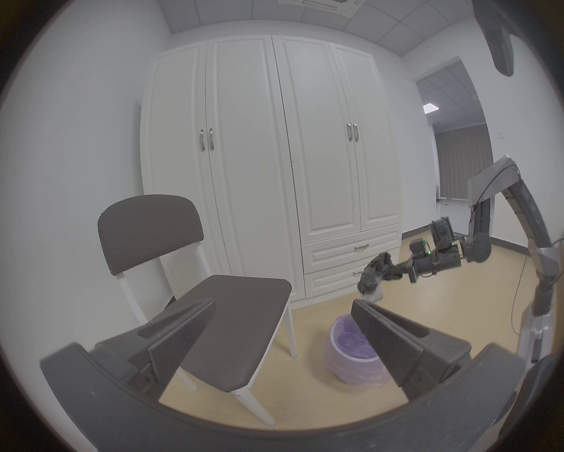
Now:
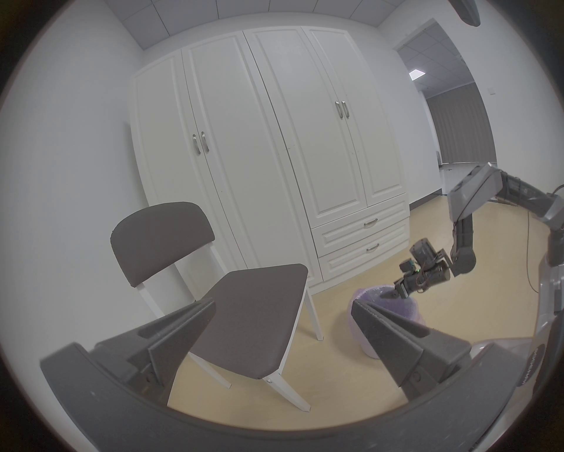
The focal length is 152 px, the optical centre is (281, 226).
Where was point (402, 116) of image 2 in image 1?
[409, 146]
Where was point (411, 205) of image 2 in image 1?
[403, 234]
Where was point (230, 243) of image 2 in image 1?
[218, 245]
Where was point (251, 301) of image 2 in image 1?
[229, 310]
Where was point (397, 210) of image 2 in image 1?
[389, 238]
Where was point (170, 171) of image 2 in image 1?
[171, 162]
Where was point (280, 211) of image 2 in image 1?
[274, 222]
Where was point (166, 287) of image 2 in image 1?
[146, 277]
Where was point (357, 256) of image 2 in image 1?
[342, 278]
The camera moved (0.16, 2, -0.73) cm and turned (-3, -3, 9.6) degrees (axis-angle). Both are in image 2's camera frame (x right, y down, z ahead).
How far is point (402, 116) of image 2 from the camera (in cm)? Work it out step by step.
Same point in image 1: (409, 146)
Lens distortion: too large to triangulate
Estimated depth ≈ 127.5 cm
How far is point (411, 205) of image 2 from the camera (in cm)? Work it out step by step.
Same point in image 1: (403, 234)
Lens distortion: too large to triangulate
Estimated depth ≈ 156.5 cm
